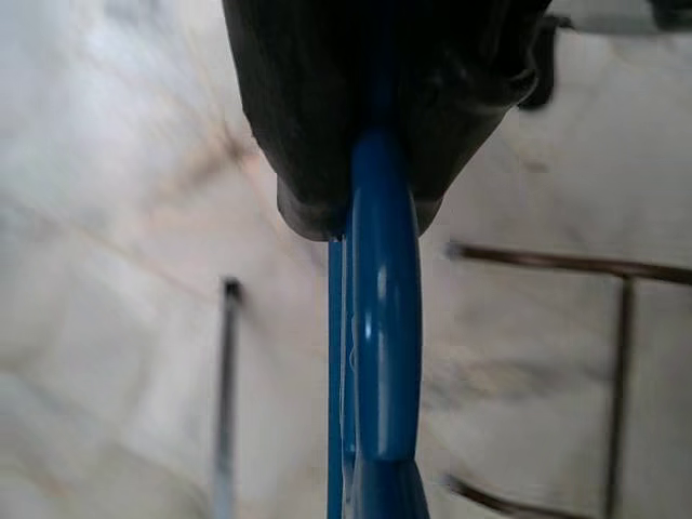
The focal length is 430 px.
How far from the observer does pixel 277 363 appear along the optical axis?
652 mm

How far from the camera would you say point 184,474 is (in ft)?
2.23

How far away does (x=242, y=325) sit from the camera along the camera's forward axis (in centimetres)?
64.3

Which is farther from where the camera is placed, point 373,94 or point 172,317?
point 172,317

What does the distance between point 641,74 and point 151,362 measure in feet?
2.80

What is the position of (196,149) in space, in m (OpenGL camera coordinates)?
(-0.218, 0.169, -0.611)

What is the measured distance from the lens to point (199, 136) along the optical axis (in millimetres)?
609

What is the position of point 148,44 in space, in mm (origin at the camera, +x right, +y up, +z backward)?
(-278, 311, -587)

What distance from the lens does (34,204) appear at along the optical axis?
2.005 feet

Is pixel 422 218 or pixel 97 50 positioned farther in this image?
pixel 97 50

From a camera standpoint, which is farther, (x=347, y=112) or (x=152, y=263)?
(x=152, y=263)

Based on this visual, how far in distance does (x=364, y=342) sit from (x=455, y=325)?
62.4 cm

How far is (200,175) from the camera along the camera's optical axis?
61.5 cm

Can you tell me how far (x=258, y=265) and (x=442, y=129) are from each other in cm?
58.9

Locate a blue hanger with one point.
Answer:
(384, 325)

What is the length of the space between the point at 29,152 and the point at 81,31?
18.6cm

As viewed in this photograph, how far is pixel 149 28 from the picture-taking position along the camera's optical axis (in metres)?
0.58

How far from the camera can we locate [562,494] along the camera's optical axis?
0.72m
